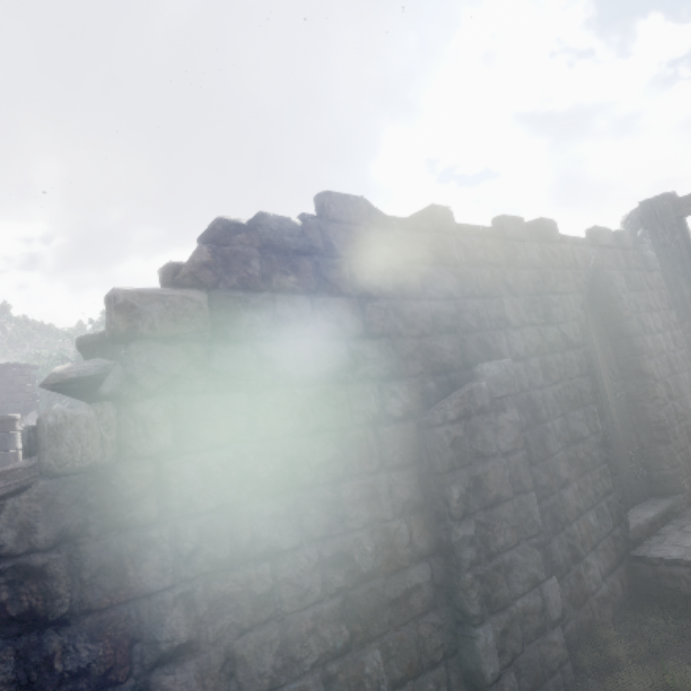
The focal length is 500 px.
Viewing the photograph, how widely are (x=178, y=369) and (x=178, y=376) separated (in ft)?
0.19

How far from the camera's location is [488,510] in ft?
17.0

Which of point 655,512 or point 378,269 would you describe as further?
point 655,512

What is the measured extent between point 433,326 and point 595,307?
4870 mm

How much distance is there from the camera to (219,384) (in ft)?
12.9

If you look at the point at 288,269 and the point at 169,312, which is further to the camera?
the point at 288,269

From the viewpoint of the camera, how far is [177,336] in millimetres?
3825

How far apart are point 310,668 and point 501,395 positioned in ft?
10.2

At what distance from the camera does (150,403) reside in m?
3.60

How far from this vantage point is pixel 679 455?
9.00 m

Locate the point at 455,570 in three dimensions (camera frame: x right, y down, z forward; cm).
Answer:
(102, 205, 491)

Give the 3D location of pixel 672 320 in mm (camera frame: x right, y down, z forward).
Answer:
(6694, -554, 10288)

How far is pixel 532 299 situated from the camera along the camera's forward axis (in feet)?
23.1

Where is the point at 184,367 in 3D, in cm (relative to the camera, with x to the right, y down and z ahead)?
(-120, 15, 380)

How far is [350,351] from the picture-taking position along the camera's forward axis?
15.8 ft

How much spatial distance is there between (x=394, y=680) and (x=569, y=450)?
3809 millimetres

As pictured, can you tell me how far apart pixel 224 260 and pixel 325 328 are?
1.11m

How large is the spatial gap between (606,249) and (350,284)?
245 inches

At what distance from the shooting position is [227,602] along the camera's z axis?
369 cm

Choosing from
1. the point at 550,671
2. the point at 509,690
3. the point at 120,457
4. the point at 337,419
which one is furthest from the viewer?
the point at 550,671

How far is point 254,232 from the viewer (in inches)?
176

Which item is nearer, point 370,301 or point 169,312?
point 169,312

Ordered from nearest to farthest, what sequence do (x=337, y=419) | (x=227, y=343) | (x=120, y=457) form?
(x=120, y=457) → (x=227, y=343) → (x=337, y=419)
